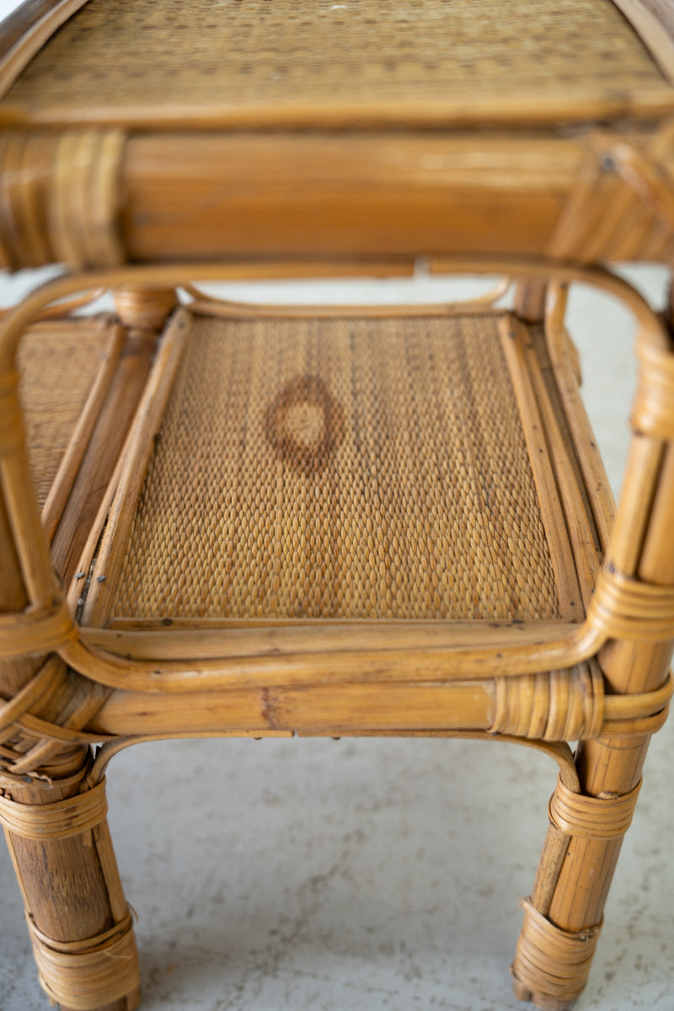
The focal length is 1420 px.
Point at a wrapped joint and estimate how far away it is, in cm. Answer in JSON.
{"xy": [551, 704], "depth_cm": 71.4}
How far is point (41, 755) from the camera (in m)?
0.72
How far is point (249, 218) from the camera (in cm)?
59.8
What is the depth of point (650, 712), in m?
0.73
